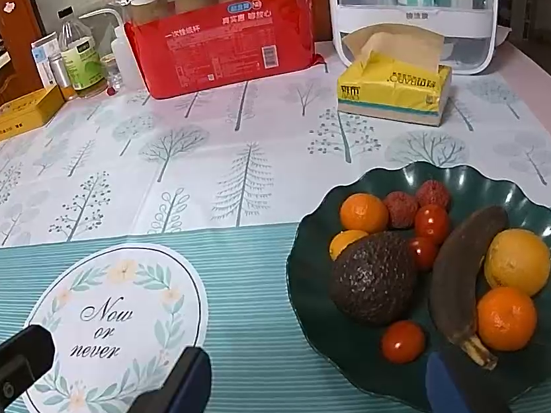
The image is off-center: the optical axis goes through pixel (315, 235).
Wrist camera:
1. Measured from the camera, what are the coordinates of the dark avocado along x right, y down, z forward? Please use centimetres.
(3.7, 1.8, 26.7)
